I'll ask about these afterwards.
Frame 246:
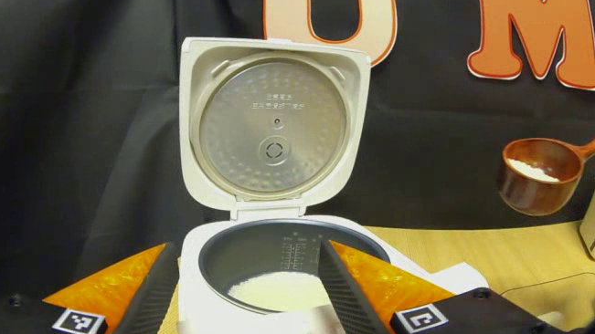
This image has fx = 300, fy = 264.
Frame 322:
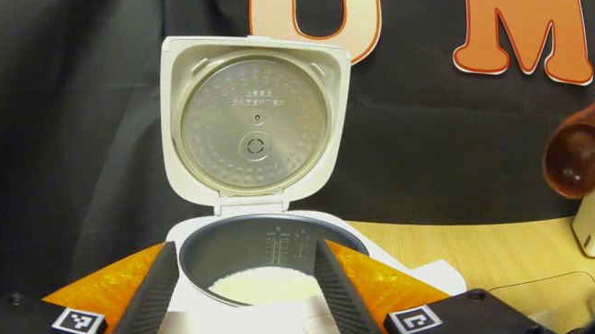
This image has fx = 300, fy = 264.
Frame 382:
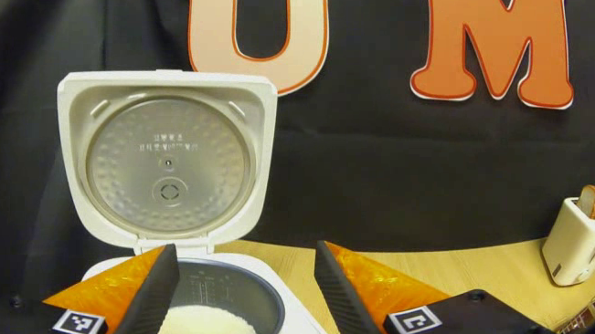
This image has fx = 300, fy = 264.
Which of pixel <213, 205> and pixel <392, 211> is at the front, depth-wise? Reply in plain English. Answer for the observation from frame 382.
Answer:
Should be pixel <213, 205>.
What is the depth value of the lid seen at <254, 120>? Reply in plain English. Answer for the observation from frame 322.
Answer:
It's about 0.347 metres away.
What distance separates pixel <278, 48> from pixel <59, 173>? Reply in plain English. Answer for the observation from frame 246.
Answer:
My estimate is 0.534 metres.
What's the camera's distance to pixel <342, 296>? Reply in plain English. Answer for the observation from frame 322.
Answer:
Approximately 0.111 metres.
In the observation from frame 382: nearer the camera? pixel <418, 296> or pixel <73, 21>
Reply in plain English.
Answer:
Pixel <418, 296> is nearer the lens.
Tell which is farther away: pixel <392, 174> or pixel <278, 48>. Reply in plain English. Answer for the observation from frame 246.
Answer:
Pixel <392, 174>, by depth.
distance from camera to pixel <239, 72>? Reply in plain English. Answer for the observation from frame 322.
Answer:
It's 0.311 metres away.
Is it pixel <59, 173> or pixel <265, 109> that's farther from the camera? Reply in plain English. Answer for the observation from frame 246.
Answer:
pixel <59, 173>
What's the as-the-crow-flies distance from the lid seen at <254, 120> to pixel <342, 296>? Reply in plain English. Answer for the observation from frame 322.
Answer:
Approximately 0.277 metres.
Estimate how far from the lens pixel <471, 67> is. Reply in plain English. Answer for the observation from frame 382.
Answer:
About 0.378 metres from the camera.
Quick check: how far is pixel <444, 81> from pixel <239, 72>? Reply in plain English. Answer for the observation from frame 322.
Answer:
My estimate is 0.375 metres.
